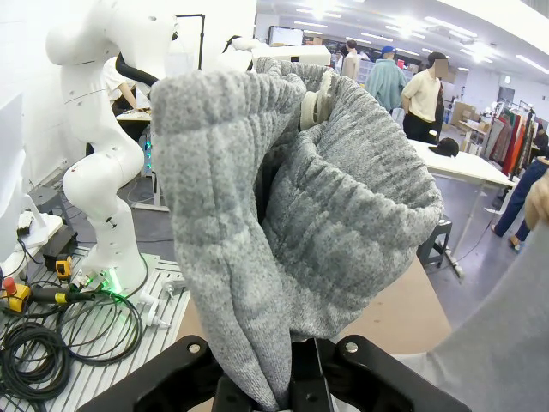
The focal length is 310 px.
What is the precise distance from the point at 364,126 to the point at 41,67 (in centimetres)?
336.0

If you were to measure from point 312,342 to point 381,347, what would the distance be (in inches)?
21.45

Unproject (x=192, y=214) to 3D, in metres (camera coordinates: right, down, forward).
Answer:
(-0.018, 0.000, 0.068)

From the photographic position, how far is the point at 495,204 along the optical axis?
3264 mm

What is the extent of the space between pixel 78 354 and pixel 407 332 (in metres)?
0.747

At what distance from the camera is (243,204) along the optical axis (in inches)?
2.84

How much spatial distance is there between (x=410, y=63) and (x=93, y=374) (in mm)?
6235

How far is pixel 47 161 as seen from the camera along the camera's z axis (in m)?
2.640

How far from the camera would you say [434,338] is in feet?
1.886

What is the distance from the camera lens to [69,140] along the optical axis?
304.4 cm

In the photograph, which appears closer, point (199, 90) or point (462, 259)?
point (199, 90)

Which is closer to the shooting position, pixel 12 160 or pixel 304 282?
pixel 304 282

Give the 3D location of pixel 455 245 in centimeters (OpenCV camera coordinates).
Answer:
(164.7, 27.9, 249.7)

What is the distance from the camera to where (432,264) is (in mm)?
2280

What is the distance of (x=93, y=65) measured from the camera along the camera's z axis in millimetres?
578

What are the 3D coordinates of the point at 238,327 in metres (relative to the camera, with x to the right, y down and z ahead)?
(-0.009, 0.028, 0.073)

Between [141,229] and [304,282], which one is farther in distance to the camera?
[141,229]

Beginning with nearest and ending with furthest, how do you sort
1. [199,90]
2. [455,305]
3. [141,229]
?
1. [199,90]
2. [455,305]
3. [141,229]

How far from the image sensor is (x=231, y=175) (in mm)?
68

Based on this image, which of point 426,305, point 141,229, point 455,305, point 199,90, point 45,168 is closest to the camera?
point 199,90

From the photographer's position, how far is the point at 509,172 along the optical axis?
4.012 m

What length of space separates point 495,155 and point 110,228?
5.150 metres

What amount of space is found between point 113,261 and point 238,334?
77.7 centimetres
